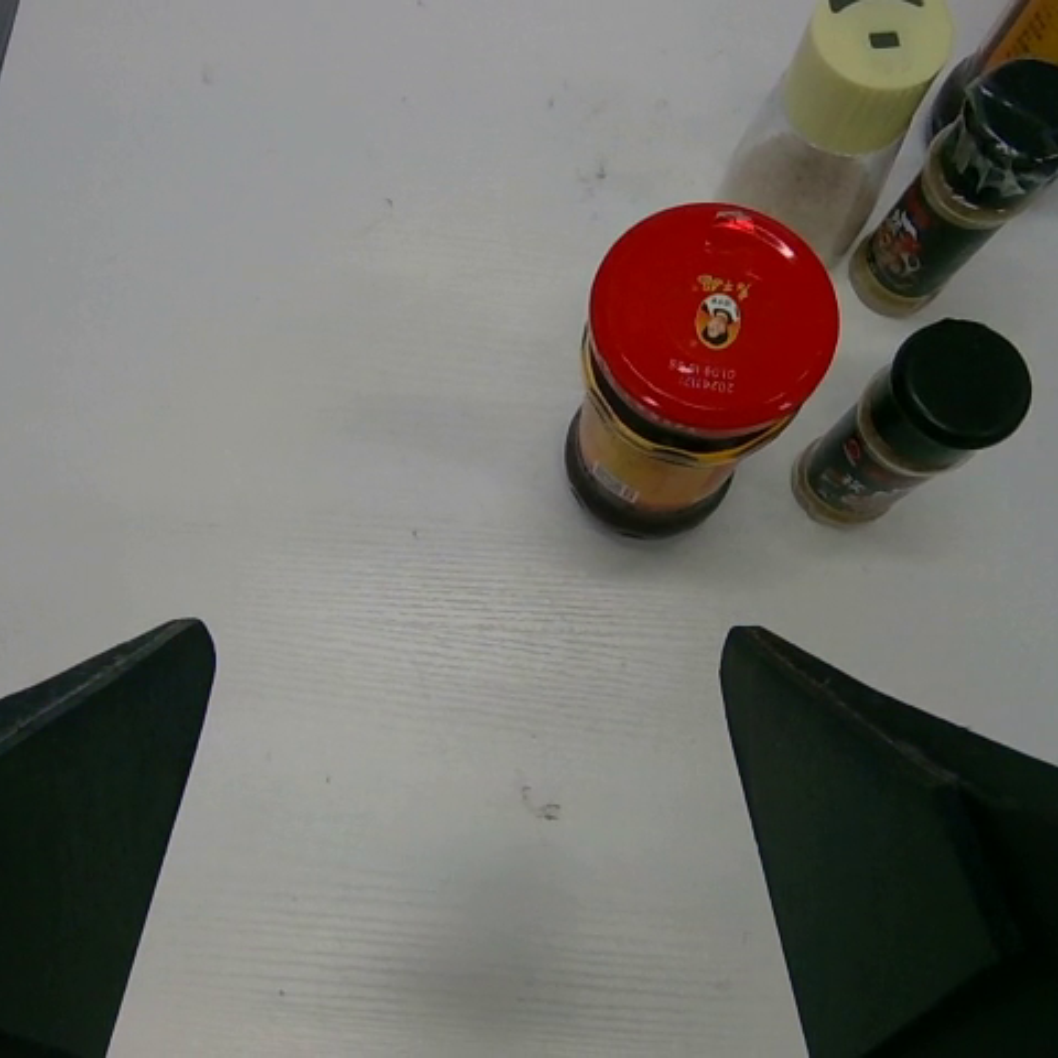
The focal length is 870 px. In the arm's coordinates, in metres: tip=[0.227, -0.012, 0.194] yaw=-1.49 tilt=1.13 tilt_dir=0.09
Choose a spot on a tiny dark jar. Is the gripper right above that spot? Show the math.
Tiny dark jar: pixel (951, 397)
Where the gripper would land: (489, 709)
Offset right in the picture ~ 0.134 m
Offset up in the picture ~ 0.082 m
Picture right, in the arm's axes = (cos(yaw), sin(yaw)) = (cos(-1.49), sin(-1.49)) = (0.081, -0.997)
Picture up, in the arm's axes = (-sin(yaw), cos(yaw)) = (0.997, 0.081)
Move = offset right * picture right + offset up * picture up = 0.134 * (0.081, -0.997) + 0.082 * (0.997, 0.081) = (0.093, -0.127) m
New position = tip + move = (0.227, -0.012) + (0.093, -0.127) = (0.320, -0.139) m
Length of the move = sqrt(0.093**2 + (-0.127)**2) = 0.157 m
Lined up (within 0.02 m)? 0.157 >= 0.02, so no
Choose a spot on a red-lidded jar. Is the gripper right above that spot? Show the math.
Red-lidded jar: pixel (715, 309)
Where the gripper would land: (489, 709)
Offset right in the picture ~ 0.060 m
Offset up in the picture ~ 0.092 m
Picture right, in the arm's axes = (cos(yaw), sin(yaw)) = (cos(-1.49), sin(-1.49)) = (0.081, -0.997)
Picture up, in the arm's axes = (-sin(yaw), cos(yaw)) = (0.997, 0.081)
Move = offset right * picture right + offset up * picture up = 0.060 * (0.081, -0.997) + 0.092 * (0.997, 0.081) = (0.097, -0.052) m
New position = tip + move = (0.227, -0.012) + (0.097, -0.052) = (0.324, -0.064) m
Length of the move = sqrt(0.097**2 + (-0.052)**2) = 0.110 m
Lined up (within 0.02 m)? 0.110 >= 0.02, so no
